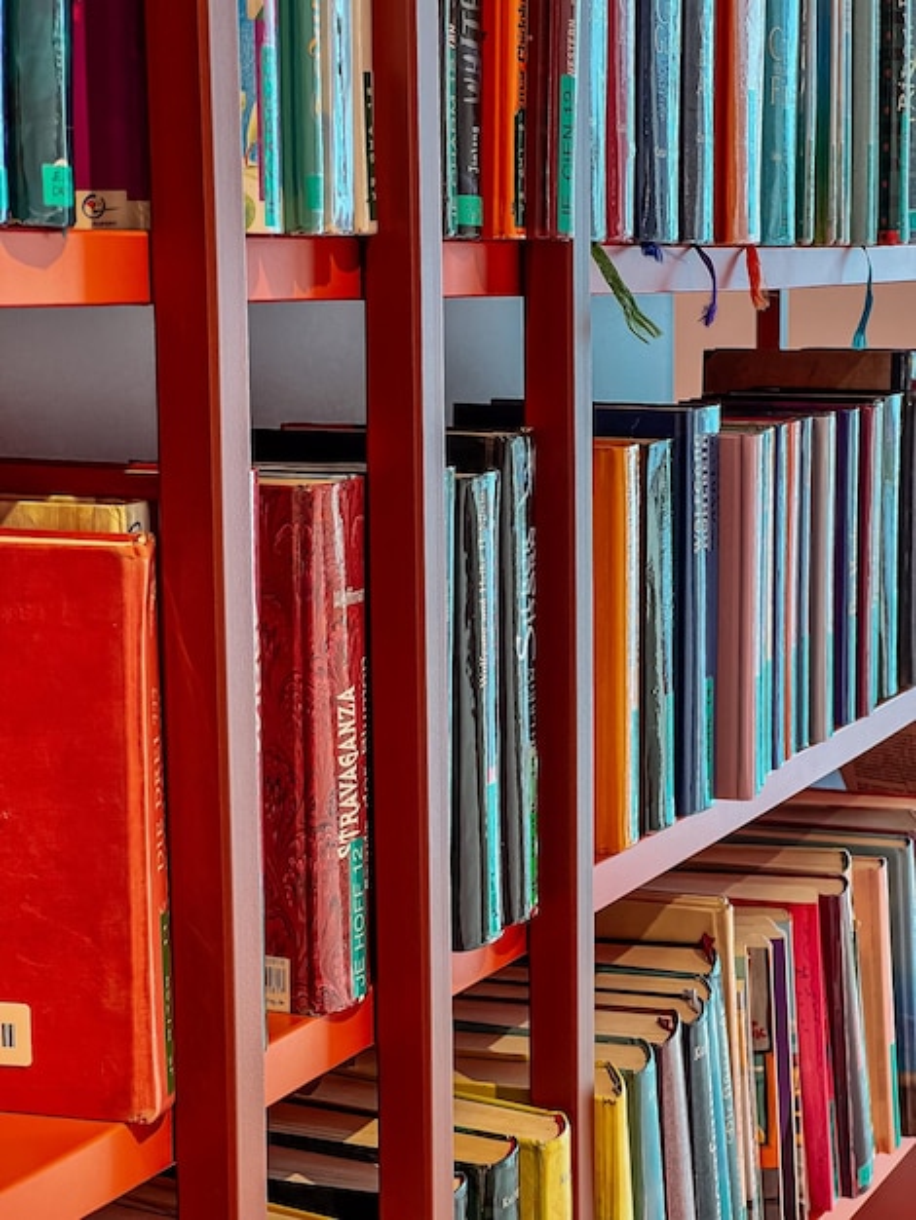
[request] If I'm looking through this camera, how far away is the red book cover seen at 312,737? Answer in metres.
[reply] ~1.296 m.
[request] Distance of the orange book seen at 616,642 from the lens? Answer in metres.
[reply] ~1.535 m.
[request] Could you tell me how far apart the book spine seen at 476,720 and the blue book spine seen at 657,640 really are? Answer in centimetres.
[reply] ~20.4 cm.
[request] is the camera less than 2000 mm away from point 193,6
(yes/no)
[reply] Yes.
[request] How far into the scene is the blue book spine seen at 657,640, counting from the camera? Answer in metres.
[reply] ~1.567 m.
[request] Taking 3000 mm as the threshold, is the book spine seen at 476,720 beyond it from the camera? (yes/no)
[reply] No.
